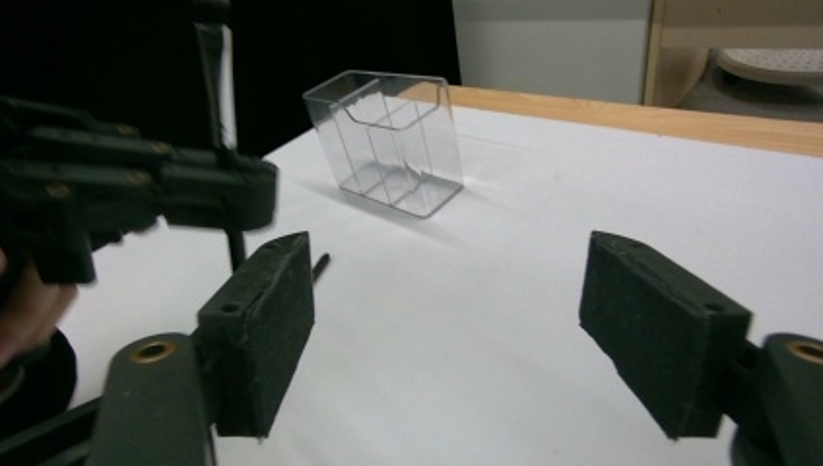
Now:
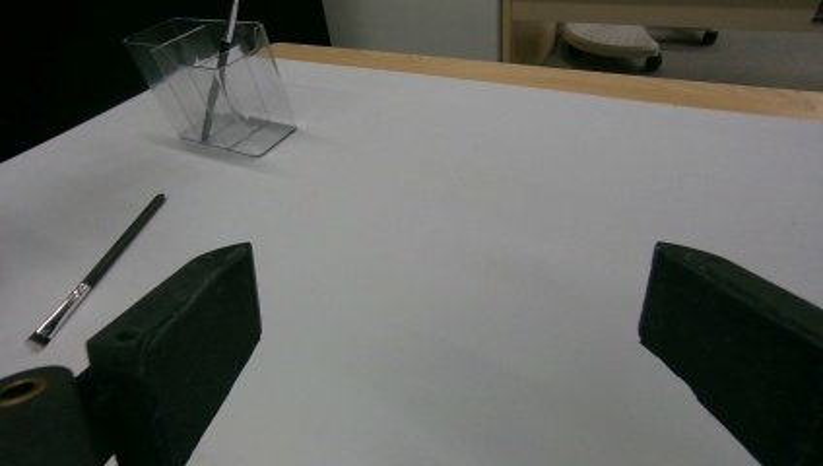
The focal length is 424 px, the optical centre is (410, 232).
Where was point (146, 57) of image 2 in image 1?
[323, 111]
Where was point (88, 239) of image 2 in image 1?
hidden
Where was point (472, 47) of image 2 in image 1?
[610, 78]
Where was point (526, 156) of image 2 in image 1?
[778, 248]
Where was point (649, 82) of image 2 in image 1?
out of view
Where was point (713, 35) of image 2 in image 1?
out of view
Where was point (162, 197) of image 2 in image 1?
[327, 257]
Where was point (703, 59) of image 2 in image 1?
out of view
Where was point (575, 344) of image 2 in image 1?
out of view
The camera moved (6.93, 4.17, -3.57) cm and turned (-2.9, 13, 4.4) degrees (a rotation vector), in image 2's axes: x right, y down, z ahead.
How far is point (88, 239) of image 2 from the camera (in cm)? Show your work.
Match in image 1: hidden, so can't triangulate
Depth by eye ≈ 33.4 cm
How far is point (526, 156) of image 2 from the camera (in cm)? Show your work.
Match in image 1: (778, 248)
Lens distortion: small
Without the rotation = (778, 248) rotated by (2.9, -13, -4.4) degrees = (635, 205)
Parallax in x = 635 - 526 = 109 px
Pixels from centre = 635 - 410 = 225 px
Depth = (focal length * move right - pixels from centre * move ahead) / parallax = (424 * 6.93 - 225 * (-3.57)) / 109 = (2938.32 - (-803.25)) / 109 = 3741.57 / 109 = 34.3 cm
